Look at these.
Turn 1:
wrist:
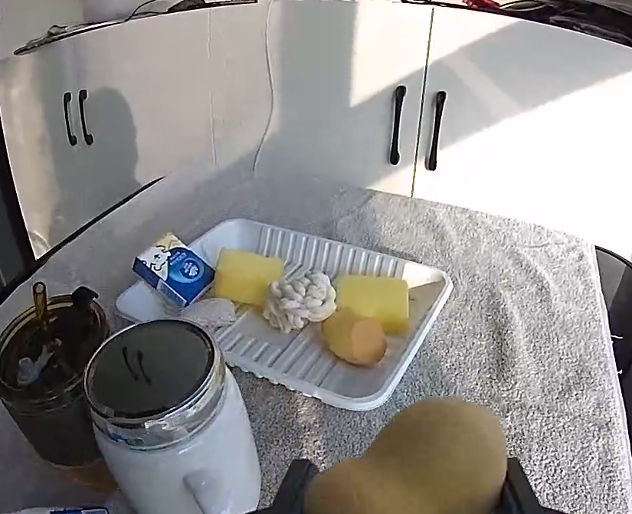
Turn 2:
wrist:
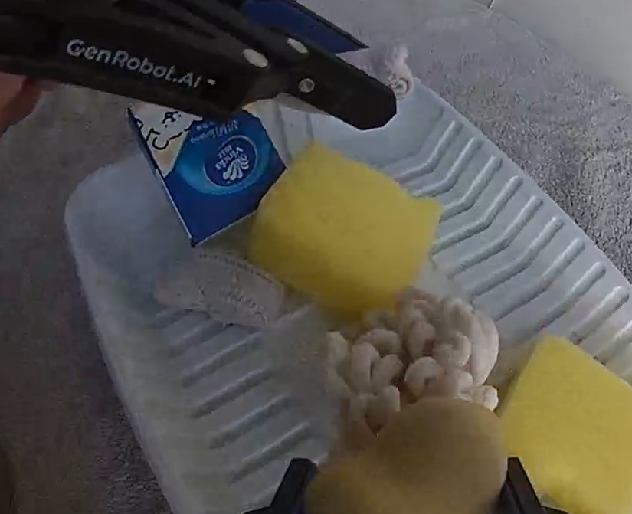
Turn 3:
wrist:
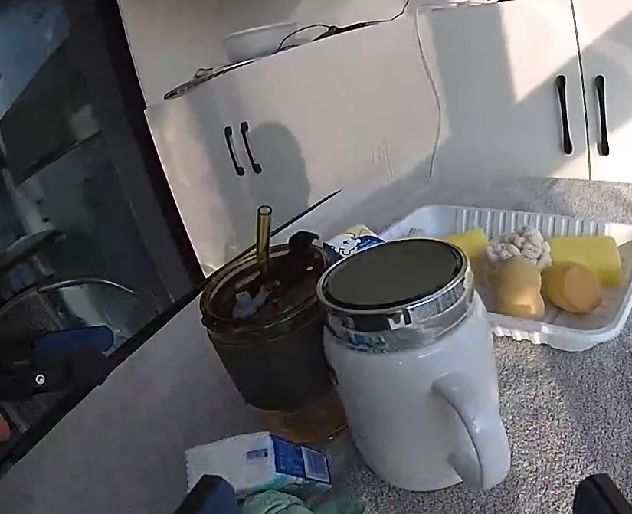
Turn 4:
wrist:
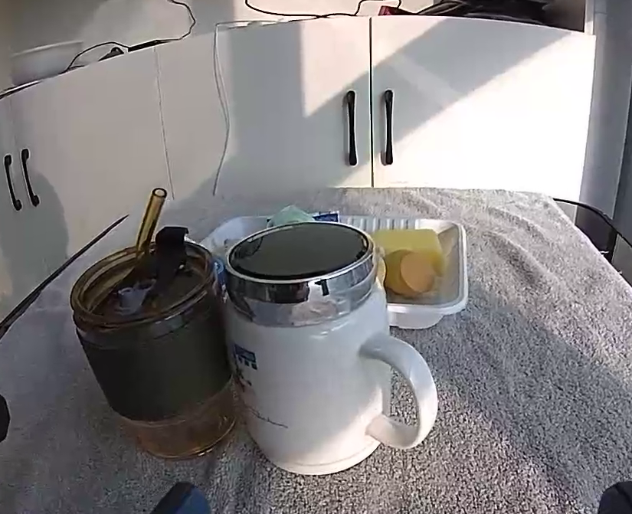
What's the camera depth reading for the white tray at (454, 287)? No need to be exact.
about 370 millimetres

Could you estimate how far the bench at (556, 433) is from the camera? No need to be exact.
about 246 millimetres

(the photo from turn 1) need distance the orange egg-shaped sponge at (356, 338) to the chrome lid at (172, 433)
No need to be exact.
about 192 millimetres

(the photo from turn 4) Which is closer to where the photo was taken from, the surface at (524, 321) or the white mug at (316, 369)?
the white mug at (316, 369)

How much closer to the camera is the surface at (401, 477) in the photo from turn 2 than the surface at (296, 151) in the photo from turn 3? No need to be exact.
944 millimetres

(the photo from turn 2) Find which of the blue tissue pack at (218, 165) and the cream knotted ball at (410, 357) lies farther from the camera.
the blue tissue pack

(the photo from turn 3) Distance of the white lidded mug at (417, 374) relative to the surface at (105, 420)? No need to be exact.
about 337 millimetres

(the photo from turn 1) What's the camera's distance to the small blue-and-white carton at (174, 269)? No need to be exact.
about 444 millimetres

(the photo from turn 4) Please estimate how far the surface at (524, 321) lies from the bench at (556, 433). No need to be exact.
about 132 millimetres

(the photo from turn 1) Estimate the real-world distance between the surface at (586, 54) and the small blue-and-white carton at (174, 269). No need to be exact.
about 605 millimetres

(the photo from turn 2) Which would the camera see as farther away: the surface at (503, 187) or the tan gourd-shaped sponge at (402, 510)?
the surface at (503, 187)

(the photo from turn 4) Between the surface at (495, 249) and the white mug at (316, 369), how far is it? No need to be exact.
about 350 millimetres

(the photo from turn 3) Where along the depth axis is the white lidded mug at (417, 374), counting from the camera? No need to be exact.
about 200 millimetres

